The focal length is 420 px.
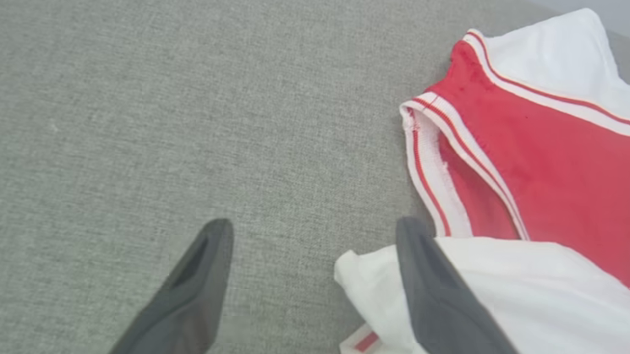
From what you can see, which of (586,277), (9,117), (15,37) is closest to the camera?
(586,277)

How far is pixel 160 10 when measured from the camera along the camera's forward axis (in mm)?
252

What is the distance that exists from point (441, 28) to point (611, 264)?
193 mm

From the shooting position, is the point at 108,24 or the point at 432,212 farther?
the point at 108,24

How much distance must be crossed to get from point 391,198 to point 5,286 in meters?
0.17

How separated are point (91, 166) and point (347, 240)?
0.12 m

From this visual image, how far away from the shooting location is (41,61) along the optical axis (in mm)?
215

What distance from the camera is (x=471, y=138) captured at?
22.2 centimetres

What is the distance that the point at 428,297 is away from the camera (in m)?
0.08

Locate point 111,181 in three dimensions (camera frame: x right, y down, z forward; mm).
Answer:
(-89, 2, 185)

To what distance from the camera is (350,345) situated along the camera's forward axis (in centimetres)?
16.6

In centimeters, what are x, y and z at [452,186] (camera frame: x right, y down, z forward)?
(7.3, 0.5, 21.8)

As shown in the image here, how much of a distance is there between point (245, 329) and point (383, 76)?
0.17m

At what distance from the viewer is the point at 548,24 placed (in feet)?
0.99

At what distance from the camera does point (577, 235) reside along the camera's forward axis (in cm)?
21.7

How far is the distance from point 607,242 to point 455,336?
0.651 ft

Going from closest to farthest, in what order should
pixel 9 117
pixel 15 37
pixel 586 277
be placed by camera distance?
pixel 586 277 → pixel 9 117 → pixel 15 37

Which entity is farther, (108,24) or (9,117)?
(108,24)

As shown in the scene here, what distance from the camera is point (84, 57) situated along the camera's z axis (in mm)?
221

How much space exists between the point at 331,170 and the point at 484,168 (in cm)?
8.1

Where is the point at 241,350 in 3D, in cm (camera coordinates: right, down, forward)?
(-2.8, 6.7, 15.8)

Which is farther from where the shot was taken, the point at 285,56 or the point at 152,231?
the point at 285,56

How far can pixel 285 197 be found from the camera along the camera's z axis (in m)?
0.20
